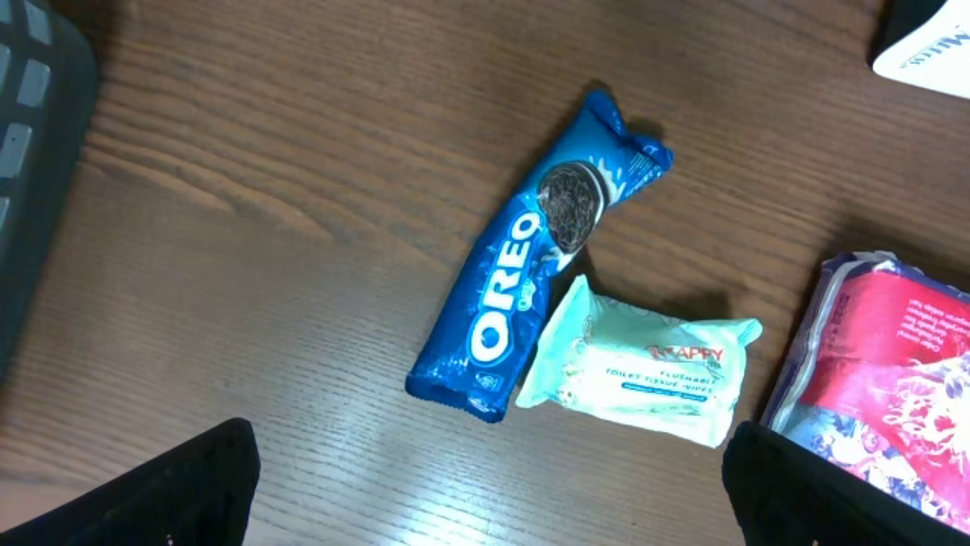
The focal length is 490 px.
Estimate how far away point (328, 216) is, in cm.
29.0
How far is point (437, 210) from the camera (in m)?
0.29
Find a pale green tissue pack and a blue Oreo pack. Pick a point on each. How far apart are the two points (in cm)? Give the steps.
Pale green tissue pack: pixel (634, 366), depth ≈ 26.1 cm
Blue Oreo pack: pixel (603, 161), depth ≈ 26.2 cm
Difference across the image ≈ 11.0 cm
Depth difference = 26.2 − 26.1 = 0.1 cm
Total distance = √(difference across the image² + depth difference²) = √(11.0² + 0.1²) = 11.0 cm
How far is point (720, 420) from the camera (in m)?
0.27
